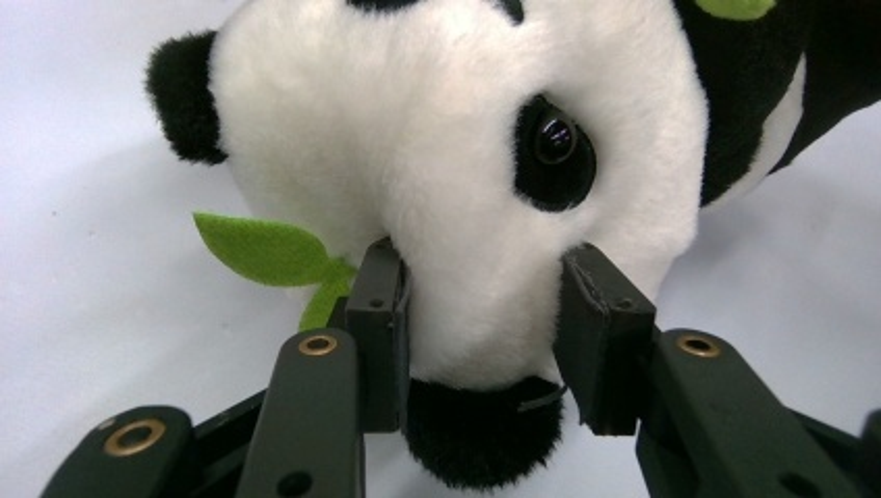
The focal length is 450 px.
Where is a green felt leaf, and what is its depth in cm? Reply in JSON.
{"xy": [271, 252], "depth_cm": 10.0}
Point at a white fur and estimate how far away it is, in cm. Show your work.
Position in the image: (370, 100)
Opposite edges: (246, 194), (697, 194)
Size in the image = 697 - 246 = 451 px
Physical size ≈ 9.8 cm
Distance from the camera = focal length * physical size / size in the image = 450 * 9.8 / 451 = 9.8 cm
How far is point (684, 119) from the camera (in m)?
0.109
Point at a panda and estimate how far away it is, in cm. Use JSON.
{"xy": [497, 131], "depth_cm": 9.4}
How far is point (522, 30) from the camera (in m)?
0.096
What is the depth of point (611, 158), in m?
0.090
